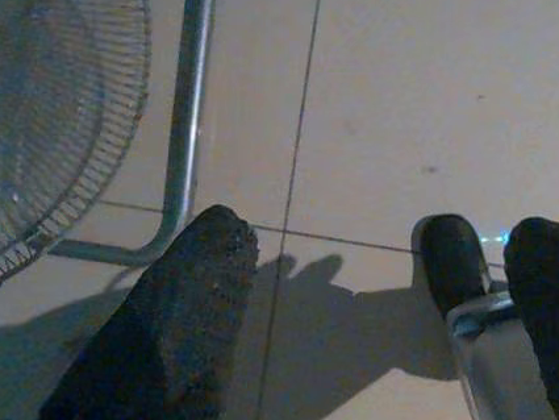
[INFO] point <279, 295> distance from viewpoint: 673mm
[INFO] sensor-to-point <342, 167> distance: 645mm
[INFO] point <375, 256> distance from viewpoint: 639mm
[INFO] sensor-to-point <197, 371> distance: 74mm
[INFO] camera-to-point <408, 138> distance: 620mm
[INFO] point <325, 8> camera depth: 638mm
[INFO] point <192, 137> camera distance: 671mm
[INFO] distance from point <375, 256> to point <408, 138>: 147mm
